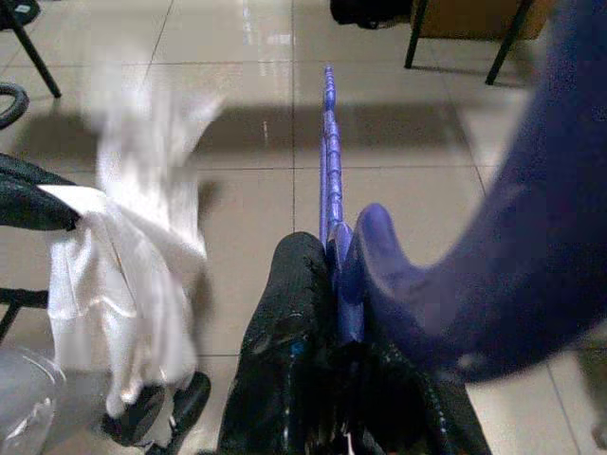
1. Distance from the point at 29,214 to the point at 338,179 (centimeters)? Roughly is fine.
About 16 centimeters, straight-line.
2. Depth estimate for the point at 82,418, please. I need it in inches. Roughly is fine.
It's about 14 inches away.
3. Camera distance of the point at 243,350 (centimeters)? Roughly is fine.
I'd say 6 centimeters.
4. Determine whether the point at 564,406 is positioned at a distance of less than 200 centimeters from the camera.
Yes
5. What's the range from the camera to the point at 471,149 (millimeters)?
Maybe 1178 millimeters.
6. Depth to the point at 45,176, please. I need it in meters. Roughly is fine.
Roughly 0.20 meters from the viewpoint.
